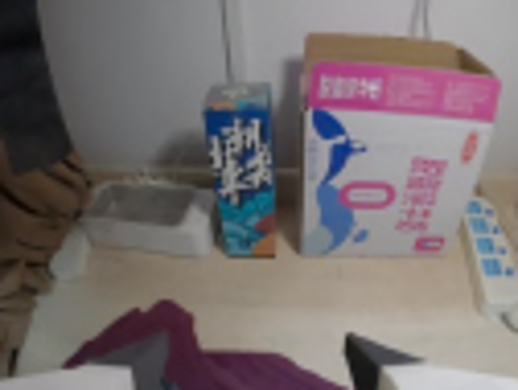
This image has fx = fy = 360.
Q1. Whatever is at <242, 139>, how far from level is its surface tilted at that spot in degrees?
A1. 89 degrees.

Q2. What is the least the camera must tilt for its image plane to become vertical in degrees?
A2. 40 degrees.

